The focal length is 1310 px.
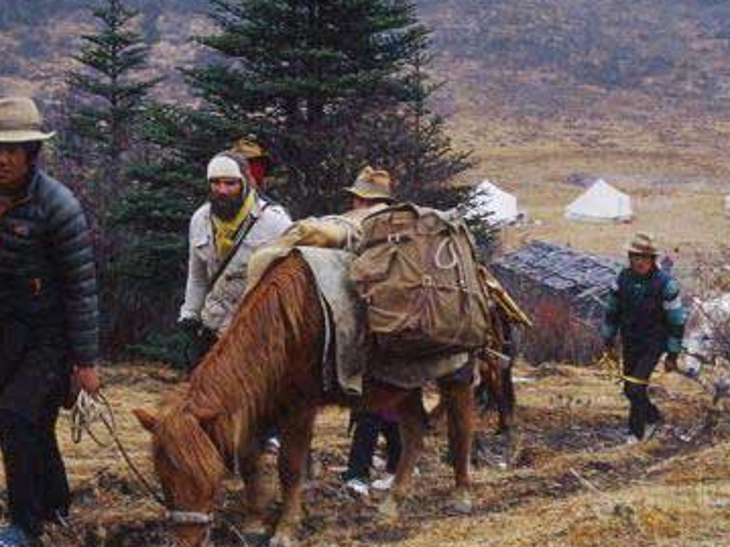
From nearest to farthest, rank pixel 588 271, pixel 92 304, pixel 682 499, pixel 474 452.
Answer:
pixel 92 304
pixel 682 499
pixel 474 452
pixel 588 271

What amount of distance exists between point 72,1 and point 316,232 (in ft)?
199

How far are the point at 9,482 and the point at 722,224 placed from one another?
102 ft

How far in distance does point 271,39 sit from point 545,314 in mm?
6254

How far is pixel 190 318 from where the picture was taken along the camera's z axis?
7.16 meters

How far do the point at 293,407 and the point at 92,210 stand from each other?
11.4 metres

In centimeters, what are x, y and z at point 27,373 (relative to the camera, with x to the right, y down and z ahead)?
(-136, 40, 537)

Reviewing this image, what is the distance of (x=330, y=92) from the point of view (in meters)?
14.8

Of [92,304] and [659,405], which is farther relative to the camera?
[659,405]

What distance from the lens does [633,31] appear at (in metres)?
65.2

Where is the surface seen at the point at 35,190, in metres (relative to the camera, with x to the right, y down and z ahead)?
(-1.30, -0.33, 5.25)

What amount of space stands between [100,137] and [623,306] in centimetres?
1522

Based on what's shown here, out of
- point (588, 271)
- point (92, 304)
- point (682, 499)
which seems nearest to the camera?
point (92, 304)

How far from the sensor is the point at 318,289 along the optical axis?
6097 millimetres

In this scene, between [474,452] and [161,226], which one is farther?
[161,226]

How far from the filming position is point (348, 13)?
600 inches

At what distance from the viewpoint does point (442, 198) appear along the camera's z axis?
49.6ft

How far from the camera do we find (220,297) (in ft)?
22.9

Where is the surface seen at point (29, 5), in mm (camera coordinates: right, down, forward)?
(-15811, -12675, 62255)

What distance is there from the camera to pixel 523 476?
819 cm

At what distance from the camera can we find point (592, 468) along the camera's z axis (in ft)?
28.3

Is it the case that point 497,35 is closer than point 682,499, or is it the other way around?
point 682,499

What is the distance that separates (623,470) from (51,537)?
4150 millimetres
